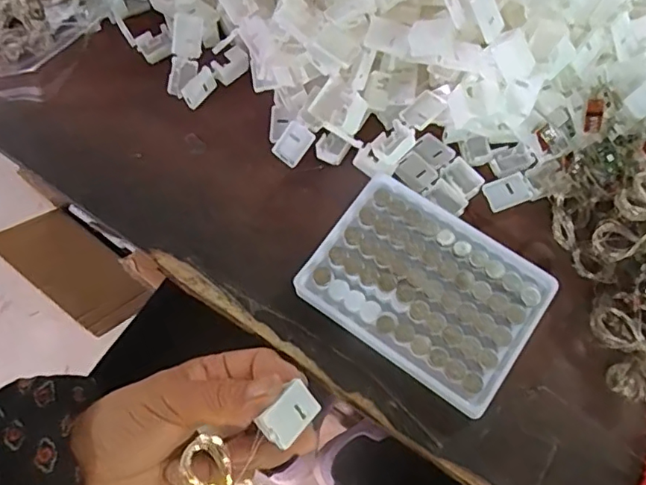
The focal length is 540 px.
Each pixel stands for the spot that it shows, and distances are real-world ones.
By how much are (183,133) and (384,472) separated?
1.896 ft

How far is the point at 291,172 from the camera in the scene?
374mm

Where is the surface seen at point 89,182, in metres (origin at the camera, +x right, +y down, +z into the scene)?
(-0.163, -0.042, 0.378)

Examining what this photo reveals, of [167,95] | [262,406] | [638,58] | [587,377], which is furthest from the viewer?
[167,95]

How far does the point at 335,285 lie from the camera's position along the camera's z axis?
0.327 m

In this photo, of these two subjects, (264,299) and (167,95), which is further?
(167,95)

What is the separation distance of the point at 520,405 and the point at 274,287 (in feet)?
0.530

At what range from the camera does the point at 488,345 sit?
0.313 metres

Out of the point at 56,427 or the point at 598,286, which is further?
the point at 598,286

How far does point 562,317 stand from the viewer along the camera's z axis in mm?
328

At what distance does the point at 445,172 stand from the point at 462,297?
89 millimetres

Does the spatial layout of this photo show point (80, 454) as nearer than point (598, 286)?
Yes

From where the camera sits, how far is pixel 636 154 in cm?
32.8

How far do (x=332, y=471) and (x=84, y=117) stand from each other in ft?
1.954

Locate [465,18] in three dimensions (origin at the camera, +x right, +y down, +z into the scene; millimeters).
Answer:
(81, -127, 308)

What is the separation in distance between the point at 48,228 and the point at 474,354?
0.847 meters

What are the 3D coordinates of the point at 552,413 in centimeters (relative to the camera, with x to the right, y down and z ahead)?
(13.1, 9.8, 31.0)

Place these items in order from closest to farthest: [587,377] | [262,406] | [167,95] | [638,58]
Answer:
[262,406], [587,377], [638,58], [167,95]

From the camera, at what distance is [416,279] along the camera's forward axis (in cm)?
32.7

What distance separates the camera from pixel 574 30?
0.347m

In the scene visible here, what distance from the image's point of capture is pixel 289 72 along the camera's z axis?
0.363 meters

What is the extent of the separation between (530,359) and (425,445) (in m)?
0.080

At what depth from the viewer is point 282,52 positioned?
359 millimetres
